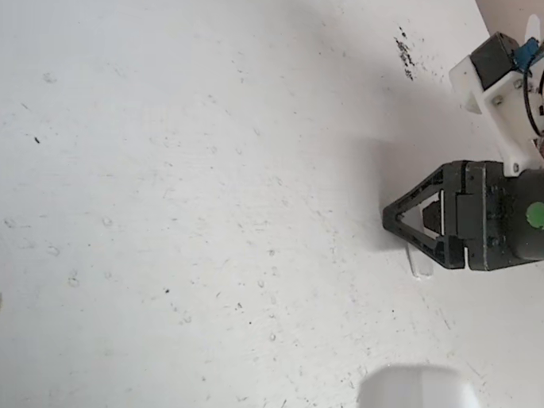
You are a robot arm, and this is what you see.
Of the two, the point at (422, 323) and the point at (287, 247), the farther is the point at (422, 323).
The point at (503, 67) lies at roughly 335 mm from the camera.
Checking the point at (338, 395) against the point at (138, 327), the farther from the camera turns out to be the point at (338, 395).
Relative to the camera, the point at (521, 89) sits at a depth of 342 mm.
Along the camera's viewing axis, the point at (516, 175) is 327 mm out.
